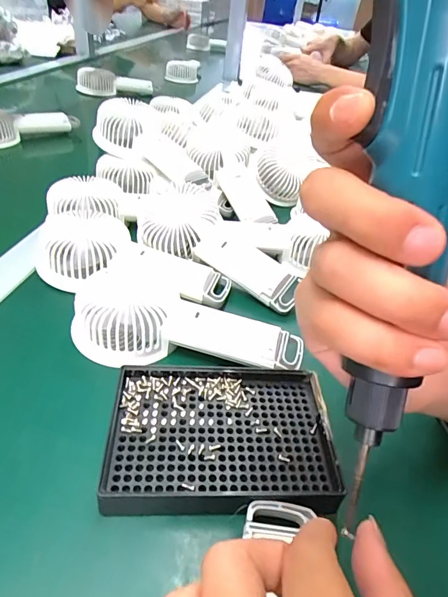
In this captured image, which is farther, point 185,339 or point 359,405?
point 185,339

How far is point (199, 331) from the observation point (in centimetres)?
29.7

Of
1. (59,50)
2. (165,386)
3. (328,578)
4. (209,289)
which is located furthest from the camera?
(59,50)

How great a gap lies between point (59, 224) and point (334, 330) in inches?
11.79

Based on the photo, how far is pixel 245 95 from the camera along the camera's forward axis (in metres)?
0.705

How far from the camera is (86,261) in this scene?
0.351 meters

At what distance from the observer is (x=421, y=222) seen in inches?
4.89

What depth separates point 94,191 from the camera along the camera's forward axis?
0.429 metres

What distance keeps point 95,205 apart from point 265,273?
0.649ft

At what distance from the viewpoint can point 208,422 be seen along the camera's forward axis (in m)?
0.256

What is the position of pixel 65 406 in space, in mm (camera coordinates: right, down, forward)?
(-237, 162, 590)

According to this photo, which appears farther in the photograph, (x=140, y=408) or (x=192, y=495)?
(x=140, y=408)

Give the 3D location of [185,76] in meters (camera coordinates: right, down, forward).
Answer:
(-0.099, -0.568, 1.009)

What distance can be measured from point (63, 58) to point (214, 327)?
40.92 inches

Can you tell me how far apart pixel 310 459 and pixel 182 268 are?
19.8cm

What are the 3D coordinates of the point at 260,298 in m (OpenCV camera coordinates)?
(0.034, 0.000, 0.364)

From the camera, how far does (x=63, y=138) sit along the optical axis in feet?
2.158

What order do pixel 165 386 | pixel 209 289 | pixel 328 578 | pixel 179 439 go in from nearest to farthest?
pixel 328 578 → pixel 179 439 → pixel 165 386 → pixel 209 289

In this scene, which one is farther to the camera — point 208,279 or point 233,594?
point 208,279

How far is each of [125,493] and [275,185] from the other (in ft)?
1.334

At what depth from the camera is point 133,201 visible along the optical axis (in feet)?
1.441

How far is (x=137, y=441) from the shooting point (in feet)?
0.791

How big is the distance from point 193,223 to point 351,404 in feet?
0.860
